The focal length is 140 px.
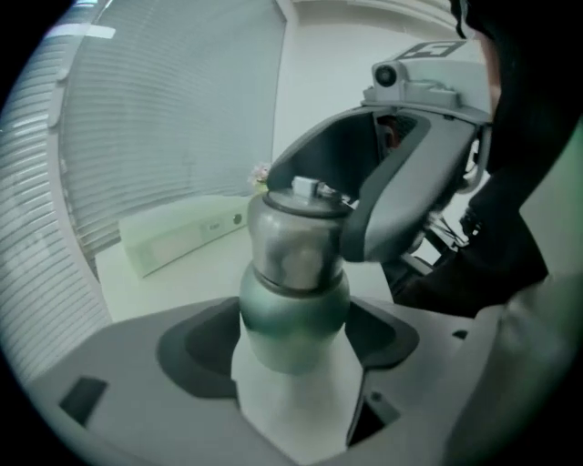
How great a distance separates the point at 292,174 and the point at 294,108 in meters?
1.07

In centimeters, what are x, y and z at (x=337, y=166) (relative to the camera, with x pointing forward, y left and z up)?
(9.9, -3.6, 5.3)

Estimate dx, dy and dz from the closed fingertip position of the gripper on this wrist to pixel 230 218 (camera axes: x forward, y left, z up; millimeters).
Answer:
(189, 150, 85)

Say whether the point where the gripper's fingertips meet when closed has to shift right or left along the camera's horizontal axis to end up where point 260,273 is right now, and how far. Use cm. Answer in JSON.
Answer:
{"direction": "left", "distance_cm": 2.2}

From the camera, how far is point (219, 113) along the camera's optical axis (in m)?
0.42

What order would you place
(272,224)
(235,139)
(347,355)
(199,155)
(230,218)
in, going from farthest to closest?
1. (235,139)
2. (199,155)
3. (230,218)
4. (347,355)
5. (272,224)

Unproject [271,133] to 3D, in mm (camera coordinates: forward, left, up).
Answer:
(839, 139, 701)

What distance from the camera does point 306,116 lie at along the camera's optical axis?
0.78 metres

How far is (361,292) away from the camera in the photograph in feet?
0.60

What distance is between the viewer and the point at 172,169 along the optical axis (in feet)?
1.12

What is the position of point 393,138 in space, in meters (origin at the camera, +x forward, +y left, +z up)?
(0.085, -0.085, 0.079)

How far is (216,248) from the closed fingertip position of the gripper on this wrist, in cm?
21.3

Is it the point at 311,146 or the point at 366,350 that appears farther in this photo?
the point at 311,146

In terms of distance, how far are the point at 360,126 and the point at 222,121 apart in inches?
25.56

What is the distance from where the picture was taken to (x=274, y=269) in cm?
5.5

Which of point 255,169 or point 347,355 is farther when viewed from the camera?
point 255,169

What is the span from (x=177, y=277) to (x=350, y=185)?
25.9 cm

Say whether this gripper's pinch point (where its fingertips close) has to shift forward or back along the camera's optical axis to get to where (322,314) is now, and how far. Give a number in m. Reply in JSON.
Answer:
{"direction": "back", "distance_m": 0.052}

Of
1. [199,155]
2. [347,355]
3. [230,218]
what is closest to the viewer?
[347,355]

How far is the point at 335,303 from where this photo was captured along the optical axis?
6.0 cm

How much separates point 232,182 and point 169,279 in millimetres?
584

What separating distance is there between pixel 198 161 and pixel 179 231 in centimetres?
38.5

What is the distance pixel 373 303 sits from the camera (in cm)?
6.7

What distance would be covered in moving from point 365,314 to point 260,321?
55 mm

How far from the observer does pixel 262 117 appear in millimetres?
695

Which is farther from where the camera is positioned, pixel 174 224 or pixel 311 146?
pixel 174 224

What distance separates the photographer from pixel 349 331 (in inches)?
2.92
